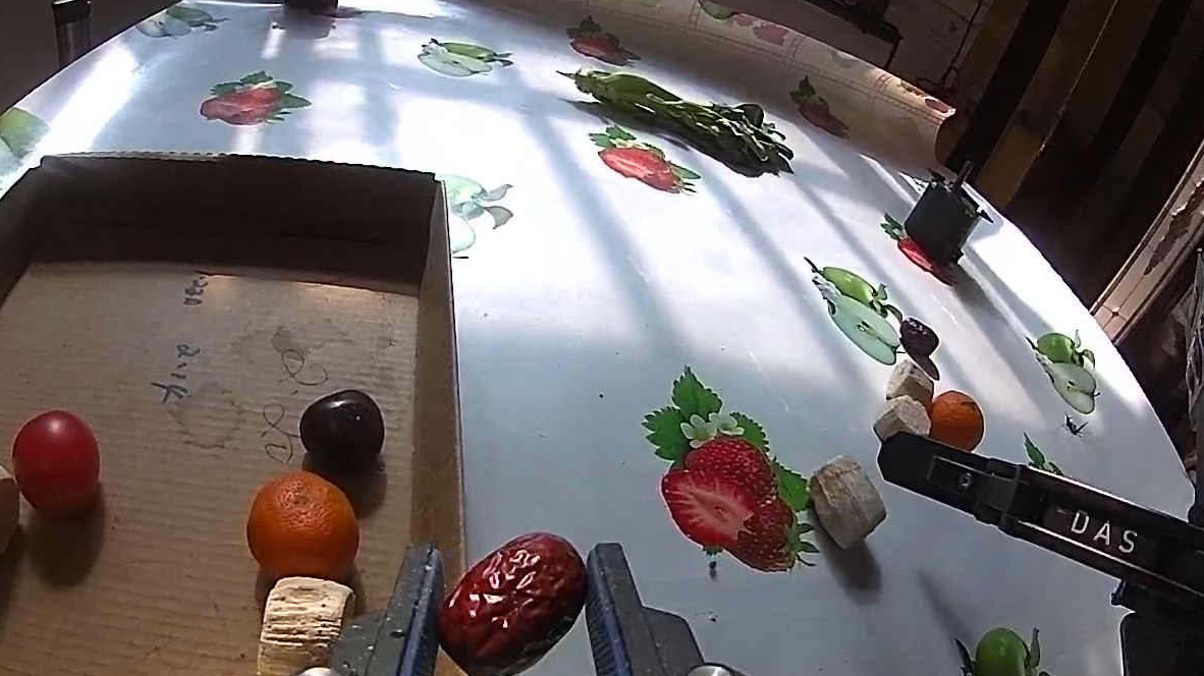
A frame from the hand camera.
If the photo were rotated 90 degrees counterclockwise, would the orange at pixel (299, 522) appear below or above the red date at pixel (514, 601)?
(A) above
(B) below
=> B
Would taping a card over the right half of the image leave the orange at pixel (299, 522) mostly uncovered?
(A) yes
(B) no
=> A
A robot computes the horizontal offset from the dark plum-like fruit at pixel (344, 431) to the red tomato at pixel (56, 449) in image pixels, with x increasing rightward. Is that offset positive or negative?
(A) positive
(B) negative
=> B
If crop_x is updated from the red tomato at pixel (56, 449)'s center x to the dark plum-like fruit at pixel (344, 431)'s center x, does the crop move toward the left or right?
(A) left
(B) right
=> B
